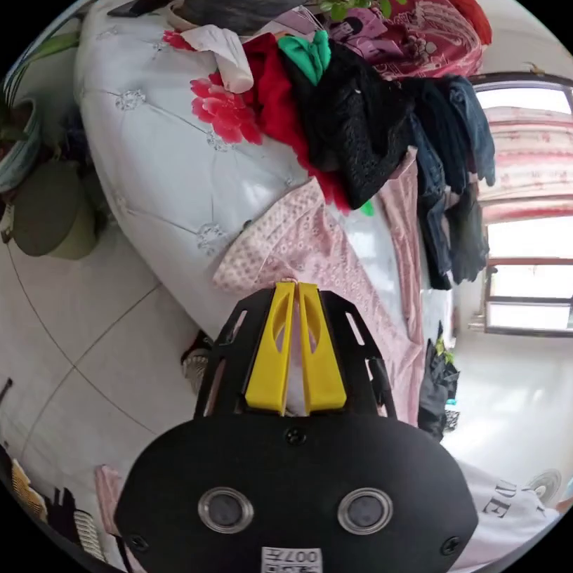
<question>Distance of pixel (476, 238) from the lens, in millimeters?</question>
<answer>509</answer>
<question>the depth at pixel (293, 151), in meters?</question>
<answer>0.255</answer>
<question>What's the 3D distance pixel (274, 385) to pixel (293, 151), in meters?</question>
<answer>0.304</answer>
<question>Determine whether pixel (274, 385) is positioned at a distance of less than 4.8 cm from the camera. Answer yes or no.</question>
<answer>No.</answer>
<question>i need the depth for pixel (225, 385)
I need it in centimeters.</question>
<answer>6.6</answer>
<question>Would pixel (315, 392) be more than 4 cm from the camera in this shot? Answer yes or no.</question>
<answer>Yes.</answer>
